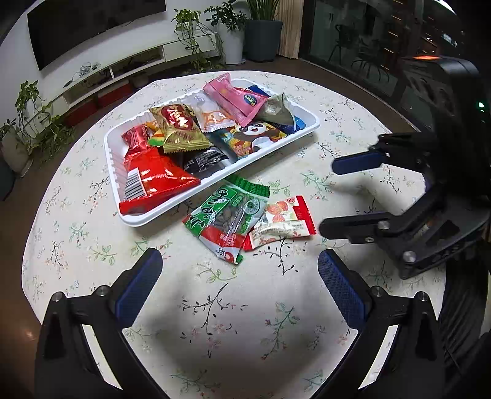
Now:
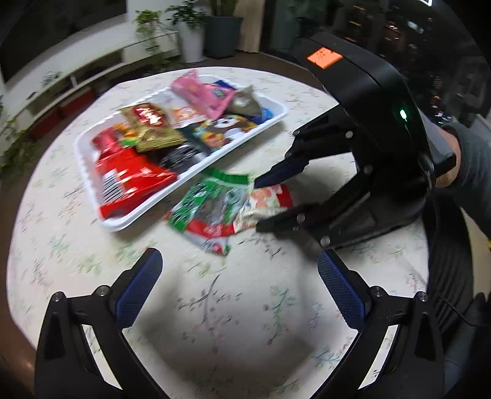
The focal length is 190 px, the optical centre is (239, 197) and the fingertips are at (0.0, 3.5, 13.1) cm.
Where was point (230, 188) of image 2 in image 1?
[251, 198]
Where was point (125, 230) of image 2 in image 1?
[143, 227]
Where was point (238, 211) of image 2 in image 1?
[255, 223]
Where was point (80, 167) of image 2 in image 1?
[108, 160]
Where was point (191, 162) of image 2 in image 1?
[215, 167]
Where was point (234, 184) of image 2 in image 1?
[256, 195]
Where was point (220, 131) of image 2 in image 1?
[248, 139]
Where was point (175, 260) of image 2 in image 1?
[187, 262]
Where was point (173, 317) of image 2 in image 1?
[177, 317]
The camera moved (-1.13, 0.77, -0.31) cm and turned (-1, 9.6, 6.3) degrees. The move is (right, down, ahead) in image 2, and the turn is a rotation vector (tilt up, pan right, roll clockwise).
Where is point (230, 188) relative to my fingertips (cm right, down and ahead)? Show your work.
In image 1: (251, 198)
Lens distortion: small
Without the rotation = (251, 198) rotated by (1, -9.6, -6.3) degrees = (219, 195)
Parallax in x = 219 - 230 = -11 px
Pixels from centre = 219 - 239 = -20 px
Depth = (focal length · move right - pixels from centre · move ahead) / parallax = (190 · (-1.13) - (-20) · (-0.31)) / (-11) = (-214.7 - 6.2) / (-11) = -220.9 / (-11) = 20.1 cm
Right of the camera = (x - centre x) · depth / focal length = (230 - 239) · 20.1 / 190 = -1.0 cm
Down from the camera = (y - centre y) · depth / focal length = (188 - 197) · 20.1 / 190 = -1.0 cm
Offset = (right, down, depth) - fingertips = (-1.0, -1.0, 20.1) - (0.0, 3.5, 13.1) = (-1.0, -4.5, 7.0) cm
Between the fingers? no
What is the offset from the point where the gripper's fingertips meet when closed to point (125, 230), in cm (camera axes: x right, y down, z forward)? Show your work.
In image 1: (143, 227)
Lens distortion: too large to triangulate
Depth ≈ 18.6 cm
Right of the camera ≈ -12.9 cm
Down from the camera ≈ 3.7 cm
Offset = (right, down, depth) - fingertips = (-12.9, 3.7, 18.6) - (0.0, 3.5, 13.1) = (-12.9, 0.2, 5.5) cm
Between the fingers? no
